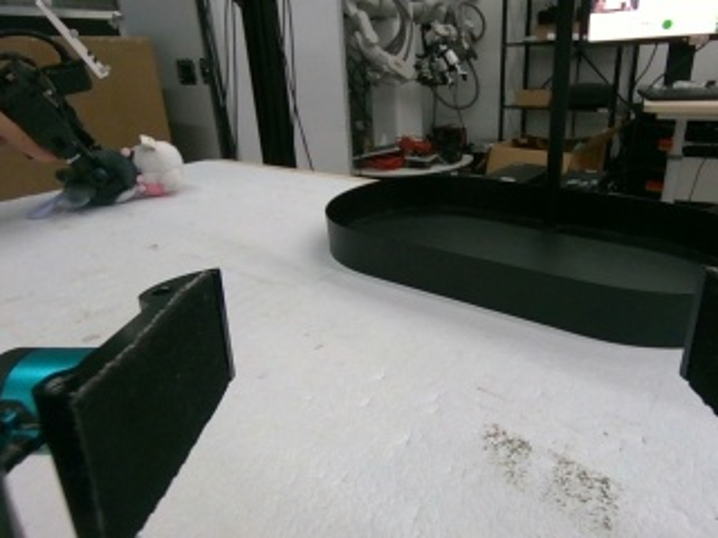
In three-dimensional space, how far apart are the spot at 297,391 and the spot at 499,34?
340.8 cm.
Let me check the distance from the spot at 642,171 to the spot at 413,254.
208.2 cm.
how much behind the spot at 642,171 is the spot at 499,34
112.5 cm.
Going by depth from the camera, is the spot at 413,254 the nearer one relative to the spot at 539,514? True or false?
False.
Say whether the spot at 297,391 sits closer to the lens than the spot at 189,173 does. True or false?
True.
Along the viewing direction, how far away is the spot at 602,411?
18.6 cm.
